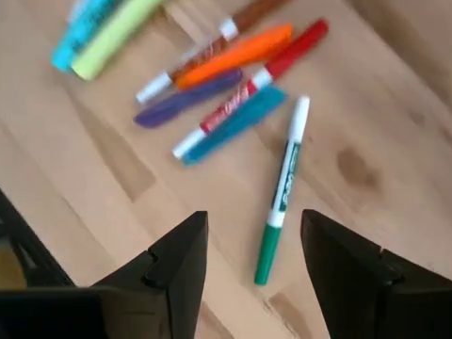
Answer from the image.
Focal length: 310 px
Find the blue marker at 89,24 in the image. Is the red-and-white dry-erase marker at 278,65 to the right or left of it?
right

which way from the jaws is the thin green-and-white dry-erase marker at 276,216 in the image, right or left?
right

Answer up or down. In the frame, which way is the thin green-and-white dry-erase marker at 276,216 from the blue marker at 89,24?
down

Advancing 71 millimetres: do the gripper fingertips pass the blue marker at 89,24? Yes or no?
No.

